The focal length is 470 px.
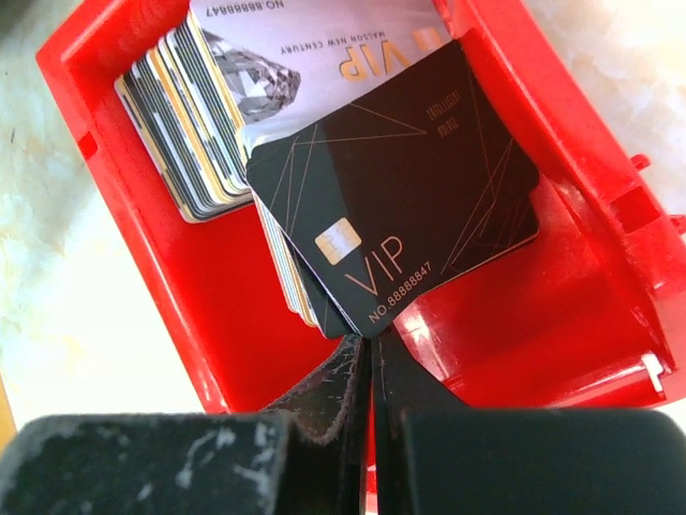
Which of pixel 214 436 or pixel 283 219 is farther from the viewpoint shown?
pixel 283 219

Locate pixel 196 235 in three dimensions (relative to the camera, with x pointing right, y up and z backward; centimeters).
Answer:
(-4.6, 0.7, -15.2)

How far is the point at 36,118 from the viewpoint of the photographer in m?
0.27

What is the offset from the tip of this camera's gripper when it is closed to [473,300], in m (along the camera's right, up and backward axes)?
(0.038, 0.005, -0.020)

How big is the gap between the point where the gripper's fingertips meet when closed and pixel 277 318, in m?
0.03

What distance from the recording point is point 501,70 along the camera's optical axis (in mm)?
114

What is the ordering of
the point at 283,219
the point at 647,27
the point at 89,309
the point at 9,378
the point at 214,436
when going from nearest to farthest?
the point at 214,436 → the point at 283,219 → the point at 647,27 → the point at 89,309 → the point at 9,378

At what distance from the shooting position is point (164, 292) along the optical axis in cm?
13.8

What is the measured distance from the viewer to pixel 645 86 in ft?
0.47

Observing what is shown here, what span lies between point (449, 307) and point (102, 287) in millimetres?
187

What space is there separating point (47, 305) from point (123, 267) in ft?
0.21

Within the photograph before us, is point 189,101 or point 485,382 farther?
point 485,382

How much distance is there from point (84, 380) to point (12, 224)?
0.325 ft

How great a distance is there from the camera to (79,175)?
256 mm

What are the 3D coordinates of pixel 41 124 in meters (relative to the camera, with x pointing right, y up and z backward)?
(-0.162, 0.072, -0.265)

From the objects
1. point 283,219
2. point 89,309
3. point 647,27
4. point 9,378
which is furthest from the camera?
point 9,378

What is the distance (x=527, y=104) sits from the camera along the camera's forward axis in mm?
110

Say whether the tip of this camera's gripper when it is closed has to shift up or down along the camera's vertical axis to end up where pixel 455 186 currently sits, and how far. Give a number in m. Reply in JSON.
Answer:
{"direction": "up", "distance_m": 0.042}

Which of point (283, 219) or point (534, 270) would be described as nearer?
point (283, 219)

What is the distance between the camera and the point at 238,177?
13.3cm

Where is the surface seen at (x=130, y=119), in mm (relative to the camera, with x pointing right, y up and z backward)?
(-65, 42, -148)

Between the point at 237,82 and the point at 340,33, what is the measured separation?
0.123 ft

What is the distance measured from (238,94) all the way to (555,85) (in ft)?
0.27

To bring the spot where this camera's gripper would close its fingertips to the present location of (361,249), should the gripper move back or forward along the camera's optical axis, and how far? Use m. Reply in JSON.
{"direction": "back", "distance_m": 0.028}

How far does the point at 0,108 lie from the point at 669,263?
1.087 feet

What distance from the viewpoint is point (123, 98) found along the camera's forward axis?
149mm

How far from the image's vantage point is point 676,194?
0.465 ft
